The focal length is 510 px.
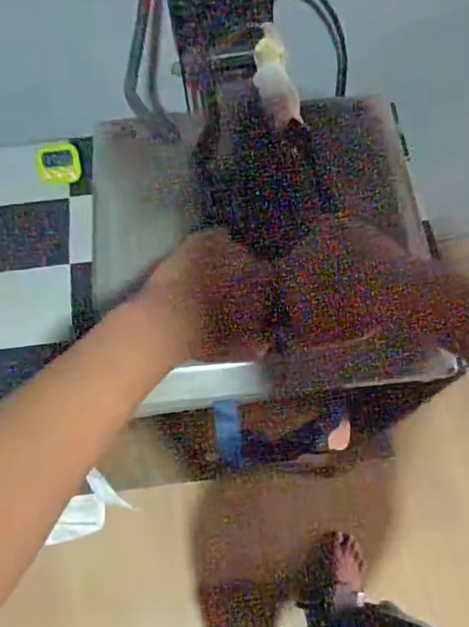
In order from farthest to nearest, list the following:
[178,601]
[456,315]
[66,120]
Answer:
[178,601]
[66,120]
[456,315]

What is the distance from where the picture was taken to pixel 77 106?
935 millimetres

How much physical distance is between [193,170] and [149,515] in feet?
3.689

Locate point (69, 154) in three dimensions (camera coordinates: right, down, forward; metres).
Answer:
(-0.270, -0.257, 0.863)

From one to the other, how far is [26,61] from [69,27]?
3.62 inches

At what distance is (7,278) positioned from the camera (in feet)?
2.751

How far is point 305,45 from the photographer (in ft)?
3.455

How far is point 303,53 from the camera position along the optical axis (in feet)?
3.494

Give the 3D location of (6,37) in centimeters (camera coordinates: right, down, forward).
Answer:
(-36.8, -44.2, 86.6)

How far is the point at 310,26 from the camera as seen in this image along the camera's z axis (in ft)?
3.390

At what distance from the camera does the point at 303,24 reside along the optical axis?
1.037m

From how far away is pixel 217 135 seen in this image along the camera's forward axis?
0.629 meters

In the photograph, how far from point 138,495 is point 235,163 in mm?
1108

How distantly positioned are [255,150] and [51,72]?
0.475m

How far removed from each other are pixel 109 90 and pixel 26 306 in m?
0.410

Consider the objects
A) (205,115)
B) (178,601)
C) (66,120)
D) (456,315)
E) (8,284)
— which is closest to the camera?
(205,115)

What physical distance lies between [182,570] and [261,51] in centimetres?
134.4

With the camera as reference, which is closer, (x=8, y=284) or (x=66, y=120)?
(x=8, y=284)

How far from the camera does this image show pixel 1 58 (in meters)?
0.869

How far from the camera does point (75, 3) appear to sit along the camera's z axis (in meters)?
0.867

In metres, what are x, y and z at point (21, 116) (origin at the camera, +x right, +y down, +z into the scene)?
(-0.363, -0.332, 0.905)

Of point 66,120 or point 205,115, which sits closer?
point 205,115

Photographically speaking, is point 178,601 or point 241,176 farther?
point 178,601
